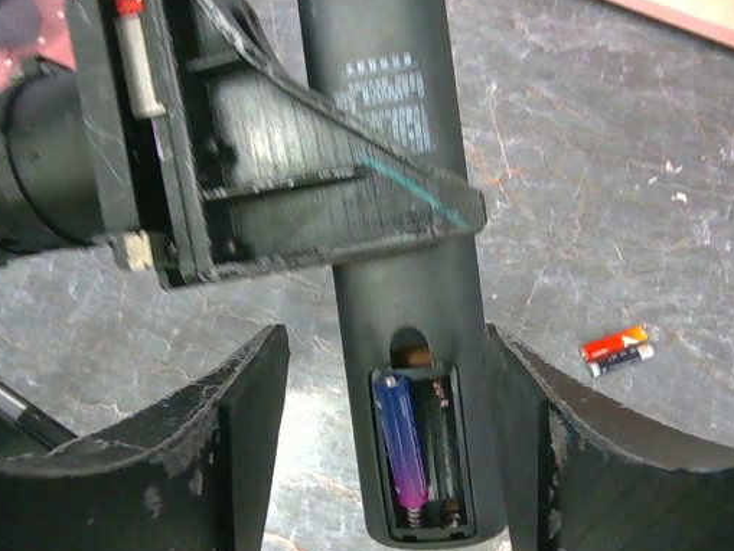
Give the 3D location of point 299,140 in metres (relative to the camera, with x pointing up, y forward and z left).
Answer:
(0.039, 0.165, 0.020)

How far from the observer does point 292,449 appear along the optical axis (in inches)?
14.12

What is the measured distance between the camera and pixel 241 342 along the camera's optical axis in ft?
1.26

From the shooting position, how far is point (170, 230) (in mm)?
162

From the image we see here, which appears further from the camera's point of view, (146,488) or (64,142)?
(64,142)

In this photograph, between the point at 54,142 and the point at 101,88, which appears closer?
the point at 101,88

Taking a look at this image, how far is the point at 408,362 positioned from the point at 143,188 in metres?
0.10

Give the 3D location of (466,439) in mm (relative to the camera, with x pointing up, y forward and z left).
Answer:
(-51, 175, -31)

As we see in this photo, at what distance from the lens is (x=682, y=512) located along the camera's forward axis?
0.05 m

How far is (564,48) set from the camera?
0.44 meters

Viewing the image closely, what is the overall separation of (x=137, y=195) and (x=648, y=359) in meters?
0.33

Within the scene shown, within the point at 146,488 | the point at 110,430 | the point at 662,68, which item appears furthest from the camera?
the point at 662,68

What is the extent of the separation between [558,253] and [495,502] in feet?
0.80

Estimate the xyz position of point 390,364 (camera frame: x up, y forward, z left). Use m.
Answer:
(-0.028, 0.180, -0.008)

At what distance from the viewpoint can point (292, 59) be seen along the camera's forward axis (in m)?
0.46

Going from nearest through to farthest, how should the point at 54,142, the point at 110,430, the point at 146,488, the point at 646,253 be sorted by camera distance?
the point at 146,488, the point at 110,430, the point at 54,142, the point at 646,253

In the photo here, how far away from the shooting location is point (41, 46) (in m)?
0.47

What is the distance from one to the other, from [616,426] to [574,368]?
0.973 feet

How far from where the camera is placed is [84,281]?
40.8 cm

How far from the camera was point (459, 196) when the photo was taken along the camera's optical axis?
165mm

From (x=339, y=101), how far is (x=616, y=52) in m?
0.35

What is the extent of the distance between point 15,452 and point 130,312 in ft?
0.36

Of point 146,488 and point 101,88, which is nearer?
point 146,488
